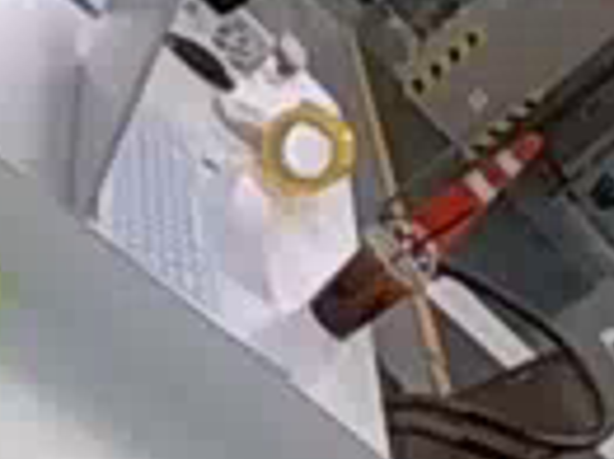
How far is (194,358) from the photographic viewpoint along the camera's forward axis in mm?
472

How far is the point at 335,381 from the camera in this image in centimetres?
107.9

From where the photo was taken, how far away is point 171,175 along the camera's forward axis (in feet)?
3.707

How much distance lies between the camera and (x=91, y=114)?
0.961 metres

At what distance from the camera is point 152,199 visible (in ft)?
3.484

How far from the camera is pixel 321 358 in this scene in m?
1.090

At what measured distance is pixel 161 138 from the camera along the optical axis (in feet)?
3.908

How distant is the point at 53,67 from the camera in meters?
1.085

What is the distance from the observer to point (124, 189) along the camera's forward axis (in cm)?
102.3
